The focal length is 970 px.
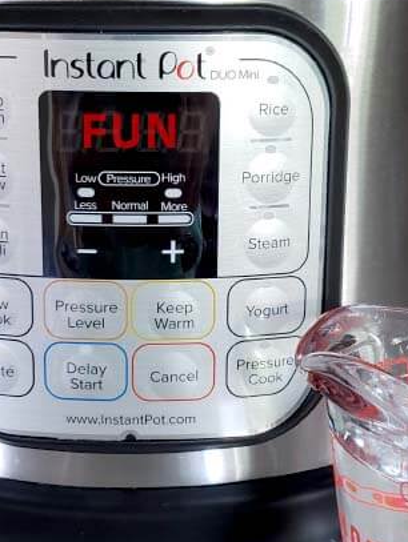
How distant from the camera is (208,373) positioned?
331 millimetres

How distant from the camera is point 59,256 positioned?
317mm

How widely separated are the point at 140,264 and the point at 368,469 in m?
0.10

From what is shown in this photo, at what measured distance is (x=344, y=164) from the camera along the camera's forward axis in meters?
0.33

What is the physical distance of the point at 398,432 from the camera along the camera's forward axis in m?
0.27

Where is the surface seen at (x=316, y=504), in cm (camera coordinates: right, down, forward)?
(4, 9, 36)

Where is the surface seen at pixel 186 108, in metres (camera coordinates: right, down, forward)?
(-0.01, -0.05, 0.30)

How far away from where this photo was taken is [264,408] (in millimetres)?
340

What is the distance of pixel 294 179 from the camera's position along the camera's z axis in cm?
32

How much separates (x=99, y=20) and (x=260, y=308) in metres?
0.11

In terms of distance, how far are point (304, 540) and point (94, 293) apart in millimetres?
132

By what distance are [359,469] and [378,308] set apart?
0.07 meters

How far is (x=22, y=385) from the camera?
13.1 inches

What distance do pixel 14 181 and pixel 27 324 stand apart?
2.0 inches

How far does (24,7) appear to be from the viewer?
296 millimetres

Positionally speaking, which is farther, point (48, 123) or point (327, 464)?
point (327, 464)

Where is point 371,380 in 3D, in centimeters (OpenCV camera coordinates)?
(5, 3, 27)

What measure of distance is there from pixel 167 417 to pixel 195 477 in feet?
0.08

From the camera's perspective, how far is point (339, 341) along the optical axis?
0.32m

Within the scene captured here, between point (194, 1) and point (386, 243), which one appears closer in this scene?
point (194, 1)

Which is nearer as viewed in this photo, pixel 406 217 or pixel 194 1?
pixel 194 1
